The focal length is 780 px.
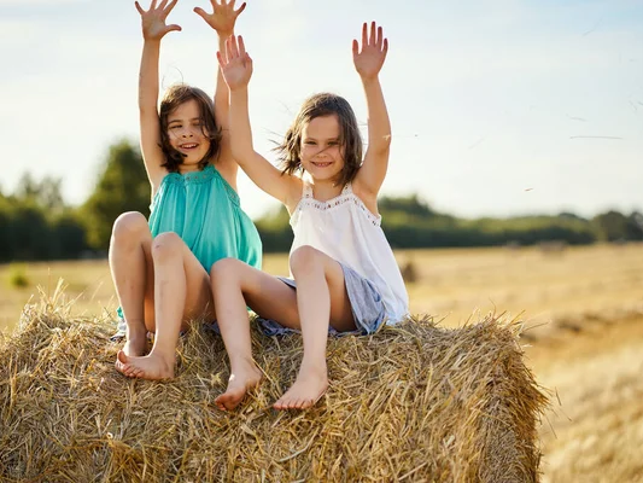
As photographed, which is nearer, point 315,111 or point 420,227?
point 315,111

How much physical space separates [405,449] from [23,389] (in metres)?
1.54

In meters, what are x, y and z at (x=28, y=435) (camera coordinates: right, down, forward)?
(-1.12, 0.74, 2.98)

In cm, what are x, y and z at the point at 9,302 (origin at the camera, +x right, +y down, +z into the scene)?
(-611, 119, 1519)

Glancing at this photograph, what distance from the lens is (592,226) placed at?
40155 mm

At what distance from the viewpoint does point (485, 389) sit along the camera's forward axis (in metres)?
3.06

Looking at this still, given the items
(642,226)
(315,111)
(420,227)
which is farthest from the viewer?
(420,227)

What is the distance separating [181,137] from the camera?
11.9 ft

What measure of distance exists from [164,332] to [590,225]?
40.3 meters

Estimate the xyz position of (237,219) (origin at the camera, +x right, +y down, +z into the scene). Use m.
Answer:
(-0.40, -0.11, 3.70)

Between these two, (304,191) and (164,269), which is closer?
(164,269)

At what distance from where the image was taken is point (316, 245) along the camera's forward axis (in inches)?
138

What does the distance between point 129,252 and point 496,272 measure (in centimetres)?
2037

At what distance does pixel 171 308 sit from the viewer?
116 inches

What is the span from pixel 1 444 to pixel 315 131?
72.3 inches

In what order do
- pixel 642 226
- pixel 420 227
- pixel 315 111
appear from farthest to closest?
pixel 420 227 → pixel 642 226 → pixel 315 111

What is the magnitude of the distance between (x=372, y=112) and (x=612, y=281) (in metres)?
15.6

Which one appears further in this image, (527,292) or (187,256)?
(527,292)

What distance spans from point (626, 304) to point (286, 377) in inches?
433

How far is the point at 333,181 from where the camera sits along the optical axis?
356 centimetres

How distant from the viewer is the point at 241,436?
274 centimetres

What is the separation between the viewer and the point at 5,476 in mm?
2954

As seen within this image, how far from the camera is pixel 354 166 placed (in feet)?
11.6
